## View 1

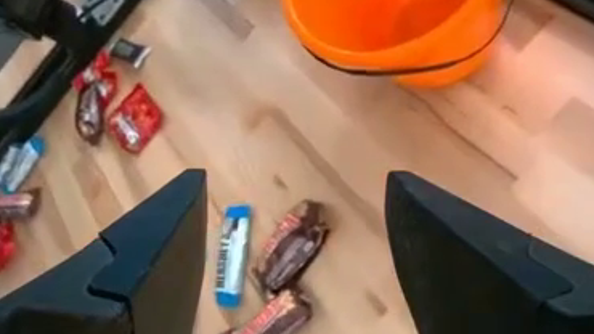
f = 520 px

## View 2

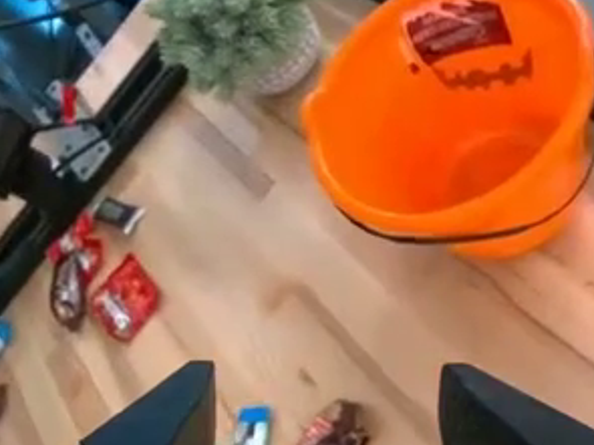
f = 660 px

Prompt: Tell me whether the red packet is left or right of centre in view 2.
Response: Left

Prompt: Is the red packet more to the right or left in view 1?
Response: Left

